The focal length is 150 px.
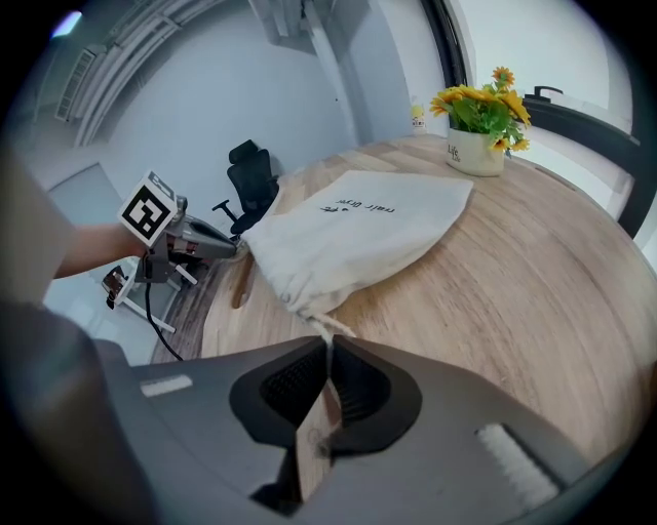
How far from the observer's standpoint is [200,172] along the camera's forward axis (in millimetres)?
1389

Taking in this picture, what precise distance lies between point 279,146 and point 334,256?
1.864 metres

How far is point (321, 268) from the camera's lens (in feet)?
0.454

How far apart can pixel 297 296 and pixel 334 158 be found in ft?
2.148

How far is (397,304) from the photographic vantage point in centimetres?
11.1

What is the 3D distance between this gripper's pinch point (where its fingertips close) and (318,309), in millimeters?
22

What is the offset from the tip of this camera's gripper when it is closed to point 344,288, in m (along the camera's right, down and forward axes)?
(0.018, -0.027, 0.022)

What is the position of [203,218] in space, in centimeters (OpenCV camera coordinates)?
(-178.4, -55.2, 177.1)

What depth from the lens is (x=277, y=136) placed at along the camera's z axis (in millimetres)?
1358

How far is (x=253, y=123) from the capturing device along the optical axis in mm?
1206

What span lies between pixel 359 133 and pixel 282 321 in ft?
5.092

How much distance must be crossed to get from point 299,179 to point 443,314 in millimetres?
544

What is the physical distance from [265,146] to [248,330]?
1925mm

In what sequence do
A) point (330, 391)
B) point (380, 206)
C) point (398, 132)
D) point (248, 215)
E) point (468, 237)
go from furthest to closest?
point (248, 215) > point (398, 132) > point (380, 206) > point (468, 237) > point (330, 391)

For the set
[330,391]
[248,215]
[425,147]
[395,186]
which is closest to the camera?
[330,391]

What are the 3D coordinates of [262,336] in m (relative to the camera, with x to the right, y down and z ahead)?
(-0.063, 0.073, 0.126)

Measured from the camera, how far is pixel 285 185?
51.0cm

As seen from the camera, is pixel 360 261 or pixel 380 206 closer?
pixel 360 261

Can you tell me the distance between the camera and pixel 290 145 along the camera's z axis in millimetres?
1439

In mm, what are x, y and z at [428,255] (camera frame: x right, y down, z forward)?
(92, -2, 132)

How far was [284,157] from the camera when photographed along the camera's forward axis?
1.524 m

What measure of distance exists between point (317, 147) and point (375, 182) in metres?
1.672

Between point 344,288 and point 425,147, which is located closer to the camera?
point 344,288

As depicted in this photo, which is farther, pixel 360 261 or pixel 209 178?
pixel 209 178

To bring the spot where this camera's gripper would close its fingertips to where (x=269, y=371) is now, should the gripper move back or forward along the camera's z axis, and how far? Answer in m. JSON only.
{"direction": "back", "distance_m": 0.049}

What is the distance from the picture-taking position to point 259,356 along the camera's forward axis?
6.9 cm

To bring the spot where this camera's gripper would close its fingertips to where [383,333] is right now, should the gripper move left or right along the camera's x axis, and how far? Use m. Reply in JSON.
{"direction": "right", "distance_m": 0.044}
